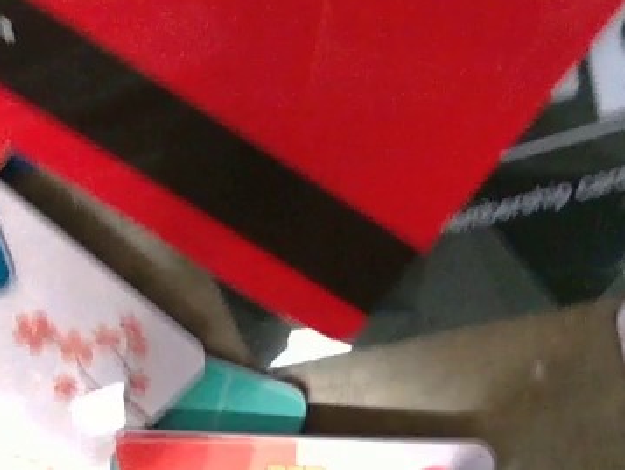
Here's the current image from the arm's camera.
Which is nearest the camera out of point (265, 72) and point (63, 453)? Reply in plain English.
Looking at point (265, 72) and point (63, 453), what sits nearer the lens is point (265, 72).

what's the real distance point (265, 72) to point (256, 270)
I need it in cm. Reply in plain English.
The straight-line distance between point (265, 72) and point (256, 270) is 2.3 cm.

From the camera, how far is point (119, 299)? I need it in cm. Reply in plain English.
The distance between the lens and point (119, 299) is 8.7 cm.

How far does point (256, 270) lie from the point of view of this shot? I need it in cm. Reply in plain English.
The range from the camera to point (256, 270) is 8.3 cm.

Could you estimate how far point (221, 120) is from the camera? I need it in cm. Reply in plain English.
Point (221, 120) is at a depth of 7.6 cm.

If I'm looking through this camera, how far away is point (506, 37)? I need it in cm. Reply in plain English.
Point (506, 37) is at a depth of 7.0 cm.

What is the distance between the camera and point (55, 300)? I need it in cm. Reply in plain English.
Along the camera's viewing axis, point (55, 300) is 8.8 cm out.

